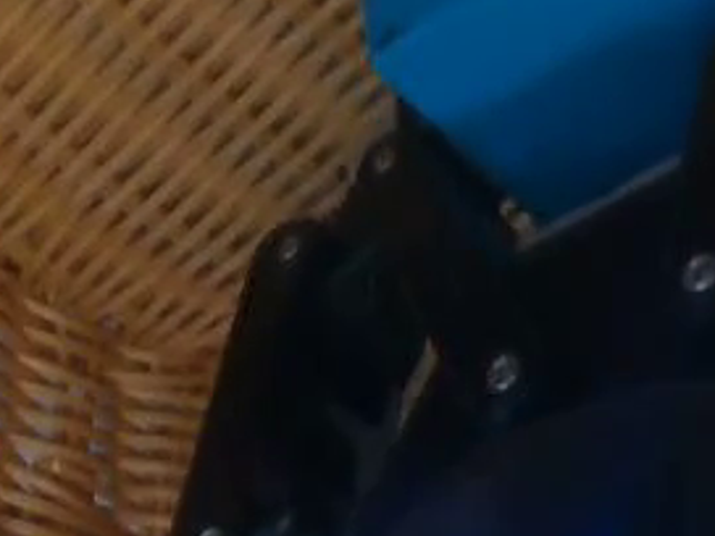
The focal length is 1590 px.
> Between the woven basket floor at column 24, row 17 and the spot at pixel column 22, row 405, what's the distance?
Close to 7.9 cm.
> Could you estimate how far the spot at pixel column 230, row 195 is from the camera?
Its depth is about 31.0 cm.
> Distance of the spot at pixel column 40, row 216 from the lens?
That's 31.3 cm.
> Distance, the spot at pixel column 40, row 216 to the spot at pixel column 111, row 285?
Straight line: 2.1 cm.
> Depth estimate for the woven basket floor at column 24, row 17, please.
28.7 cm or so.
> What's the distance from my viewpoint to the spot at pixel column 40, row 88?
It's about 29.7 cm away.
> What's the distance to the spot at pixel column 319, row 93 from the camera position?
It's about 29.6 cm away.
